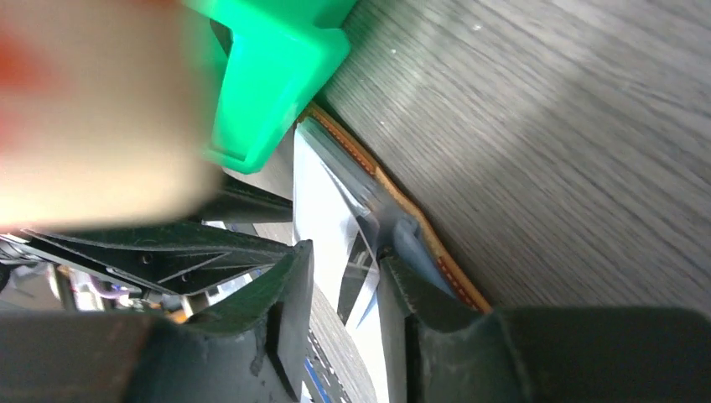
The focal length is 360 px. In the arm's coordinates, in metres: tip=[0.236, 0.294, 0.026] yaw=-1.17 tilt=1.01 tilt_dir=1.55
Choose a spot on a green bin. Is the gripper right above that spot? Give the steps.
Green bin: at (289, 50)
Going straight down, the gripper lands at: (351, 246)
Offset right in the image ~ 0.005 m (as if seen from straight overhead; perspective puts the point's pixel left of the landing spot)
Offset up in the image ~ 0.077 m
Image right, in the arm's axes = (cos(yaw), sin(yaw)) = (cos(-1.17), sin(-1.17)) = (0.390, -0.921)
Image up, in the arm's axes = (-sin(yaw), cos(yaw)) = (0.921, 0.390)
Move = offset right * image right + offset up * image up = 0.005 * (0.390, -0.921) + 0.077 * (0.921, 0.390) = (0.073, 0.025) m
Goal = tip + move = (0.236, 0.294) + (0.073, 0.025) = (0.309, 0.319) m
Distance to move = sqrt(0.073**2 + 0.025**2) = 0.077 m
Lined up (within 0.02 m)? 0.077 >= 0.02, so no
